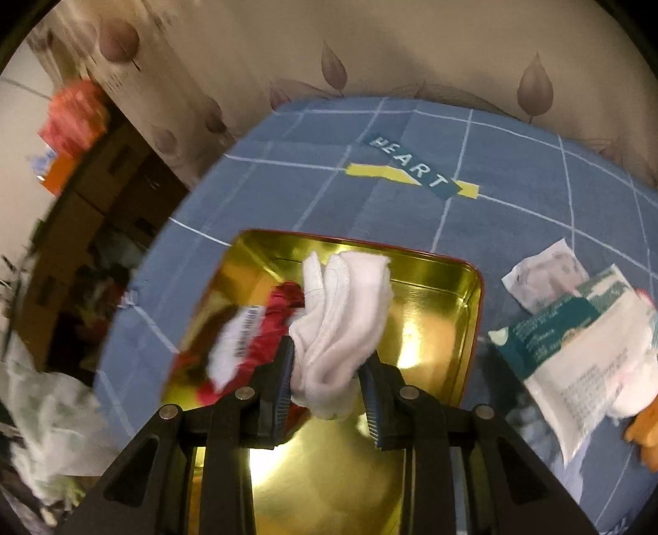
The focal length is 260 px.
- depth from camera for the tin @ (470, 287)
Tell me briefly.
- Around 0.132 m.
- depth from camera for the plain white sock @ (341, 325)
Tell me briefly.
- Around 0.107 m.
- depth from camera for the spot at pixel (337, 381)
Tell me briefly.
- Around 0.097 m.
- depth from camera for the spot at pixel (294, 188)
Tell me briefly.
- Around 0.274 m.
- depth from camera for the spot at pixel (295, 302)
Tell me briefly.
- Around 0.177 m.
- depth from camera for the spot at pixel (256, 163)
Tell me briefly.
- Around 0.323 m.
